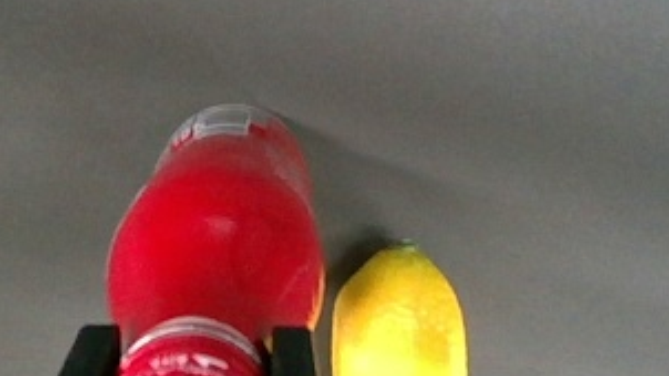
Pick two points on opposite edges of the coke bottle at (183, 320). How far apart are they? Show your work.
Actual span: about 4.1 cm
Opposite edges: (112, 318), (313, 325)
Apparent span = sqrt((313 - 112)^2 + (325 - 318)^2) = 201 px
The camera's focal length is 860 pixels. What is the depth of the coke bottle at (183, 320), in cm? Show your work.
Distance = focal length * actual span / apparent span = 860 * 4.1 / 201 = 17.5 cm
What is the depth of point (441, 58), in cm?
30.1
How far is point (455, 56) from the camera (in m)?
0.301
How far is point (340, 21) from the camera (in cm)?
29.9
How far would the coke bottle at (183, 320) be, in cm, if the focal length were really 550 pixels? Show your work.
Distance = focal length * actual span / apparent span = 550 * 4.1 / 201 = 11.2 cm
